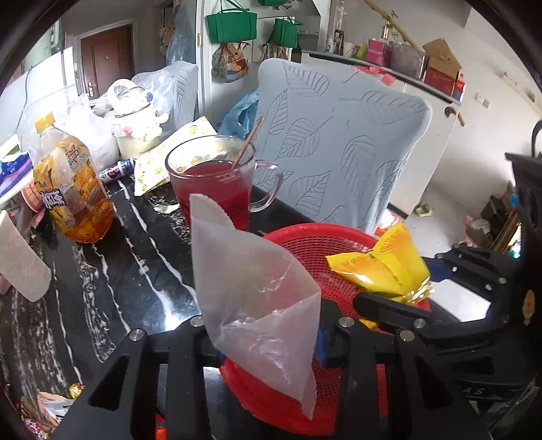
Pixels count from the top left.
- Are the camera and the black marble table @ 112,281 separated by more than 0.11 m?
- yes
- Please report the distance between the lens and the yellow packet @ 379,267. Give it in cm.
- about 11.7 cm
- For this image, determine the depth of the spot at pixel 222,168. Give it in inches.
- about 8.6 in
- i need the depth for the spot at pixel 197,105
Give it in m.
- about 1.572 m
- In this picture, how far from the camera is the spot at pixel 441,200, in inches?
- about 65.1 in
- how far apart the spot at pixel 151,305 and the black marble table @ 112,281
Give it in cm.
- about 6.9 cm
